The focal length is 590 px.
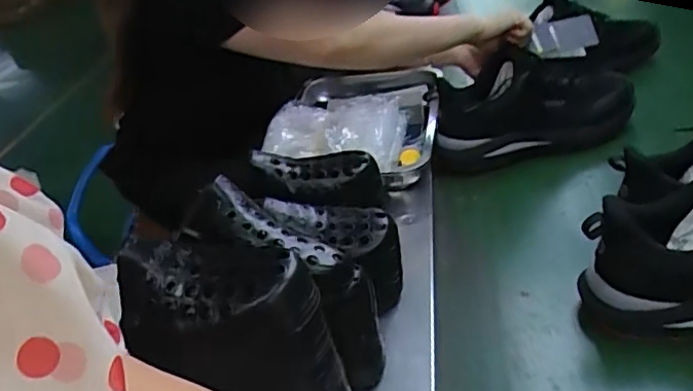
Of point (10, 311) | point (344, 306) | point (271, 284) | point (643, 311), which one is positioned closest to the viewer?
point (10, 311)

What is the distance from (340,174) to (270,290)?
24.4 centimetres

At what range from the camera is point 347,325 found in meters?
0.51

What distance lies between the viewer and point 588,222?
1.878 feet

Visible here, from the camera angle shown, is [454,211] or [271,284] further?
[454,211]

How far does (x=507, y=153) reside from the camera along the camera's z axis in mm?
850

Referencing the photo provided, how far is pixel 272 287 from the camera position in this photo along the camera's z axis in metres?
0.42

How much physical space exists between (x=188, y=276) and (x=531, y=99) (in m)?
0.58

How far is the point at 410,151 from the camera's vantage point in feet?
2.76

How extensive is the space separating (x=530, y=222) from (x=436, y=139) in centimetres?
17.2

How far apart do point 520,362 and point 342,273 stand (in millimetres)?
219

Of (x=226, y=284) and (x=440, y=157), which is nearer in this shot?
(x=226, y=284)

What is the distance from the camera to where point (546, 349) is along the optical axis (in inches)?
23.56

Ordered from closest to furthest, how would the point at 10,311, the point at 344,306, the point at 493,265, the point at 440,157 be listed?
the point at 10,311
the point at 344,306
the point at 493,265
the point at 440,157

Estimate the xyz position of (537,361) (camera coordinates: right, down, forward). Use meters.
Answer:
(0.190, 0.165, 0.584)

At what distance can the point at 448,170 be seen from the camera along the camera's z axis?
0.83m

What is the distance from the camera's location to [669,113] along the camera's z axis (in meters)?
1.08

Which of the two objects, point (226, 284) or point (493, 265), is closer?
point (226, 284)

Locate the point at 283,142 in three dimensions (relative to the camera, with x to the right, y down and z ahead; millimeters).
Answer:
(-89, -75, 828)

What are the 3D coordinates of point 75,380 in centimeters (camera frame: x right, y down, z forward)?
(-7.5, 5.1, 16.1)

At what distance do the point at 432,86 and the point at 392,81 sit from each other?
70mm

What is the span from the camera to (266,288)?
16.51 inches

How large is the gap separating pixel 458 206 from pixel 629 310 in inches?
10.08
